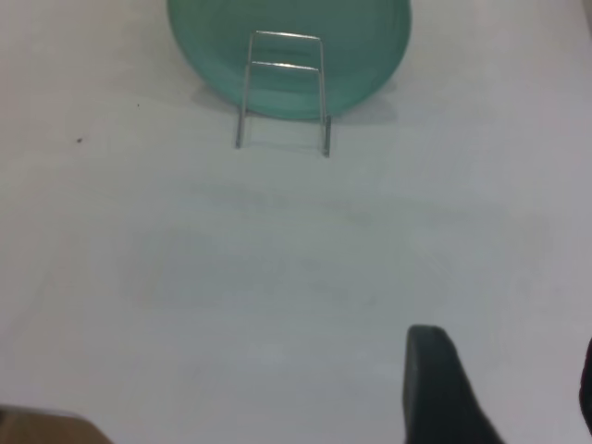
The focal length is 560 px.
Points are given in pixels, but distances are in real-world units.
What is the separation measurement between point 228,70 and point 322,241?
19.3cm

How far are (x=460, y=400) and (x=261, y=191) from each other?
1.389 ft

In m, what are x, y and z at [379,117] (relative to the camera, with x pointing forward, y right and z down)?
(0.558, 0.088, -0.108)

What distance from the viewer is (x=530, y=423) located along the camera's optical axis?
0.408 m

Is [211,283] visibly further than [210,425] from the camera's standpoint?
Yes

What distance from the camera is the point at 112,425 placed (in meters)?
0.403

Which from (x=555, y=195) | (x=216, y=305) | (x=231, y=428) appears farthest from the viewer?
(x=555, y=195)

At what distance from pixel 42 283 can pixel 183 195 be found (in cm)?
13.7

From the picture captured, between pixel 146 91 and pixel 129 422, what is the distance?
326 millimetres

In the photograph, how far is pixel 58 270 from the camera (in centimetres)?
46.7

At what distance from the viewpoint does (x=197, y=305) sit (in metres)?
0.451

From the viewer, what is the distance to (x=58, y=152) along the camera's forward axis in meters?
0.531

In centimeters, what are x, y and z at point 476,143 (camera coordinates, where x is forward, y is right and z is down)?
(54.2, 17.8, -7.9)

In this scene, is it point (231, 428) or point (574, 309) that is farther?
point (574, 309)

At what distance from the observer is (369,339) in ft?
1.436

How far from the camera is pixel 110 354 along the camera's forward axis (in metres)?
0.430

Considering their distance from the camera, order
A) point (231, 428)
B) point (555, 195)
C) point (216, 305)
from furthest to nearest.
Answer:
point (555, 195)
point (216, 305)
point (231, 428)

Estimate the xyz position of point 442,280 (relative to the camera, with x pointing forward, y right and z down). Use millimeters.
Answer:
(466, 125, 45)

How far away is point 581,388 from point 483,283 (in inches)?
4.07

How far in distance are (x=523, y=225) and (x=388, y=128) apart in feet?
0.504

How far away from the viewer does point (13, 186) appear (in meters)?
0.511

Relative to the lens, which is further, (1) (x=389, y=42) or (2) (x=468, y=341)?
(1) (x=389, y=42)

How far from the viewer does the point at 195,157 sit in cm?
52.9
